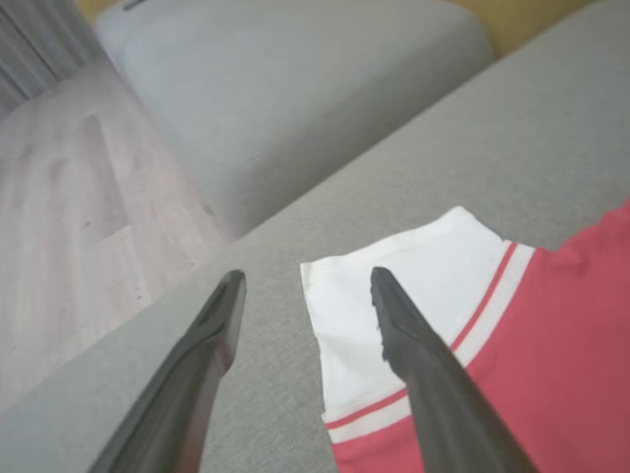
Tell me how far into the scene pixel <199, 28> sits, measured from the camera. (in centimeters) 85.4
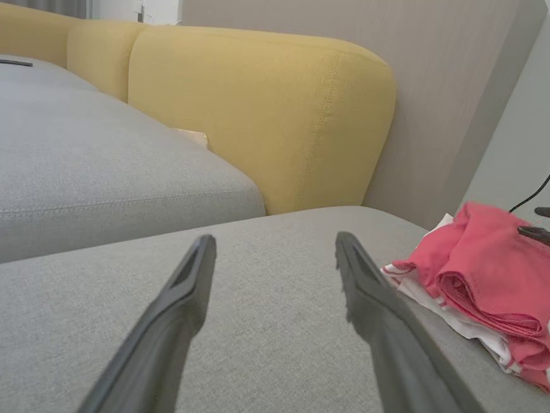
Tell me how far into the scene pixel <234, 131> sits, measured from the camera. (in centimeters) 84.6
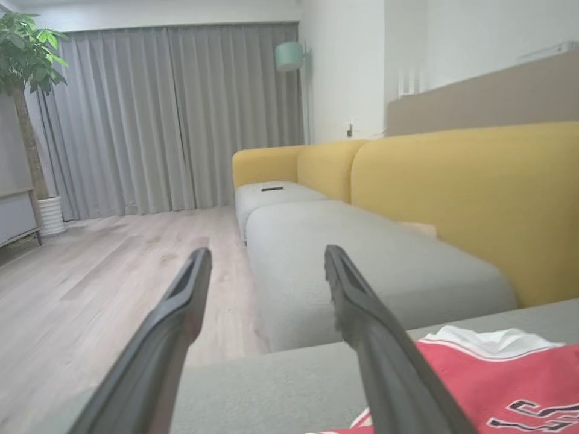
Tell me how far into the scene pixel <167, 150> sits, measured from the camera. (in centimeters) 347.7
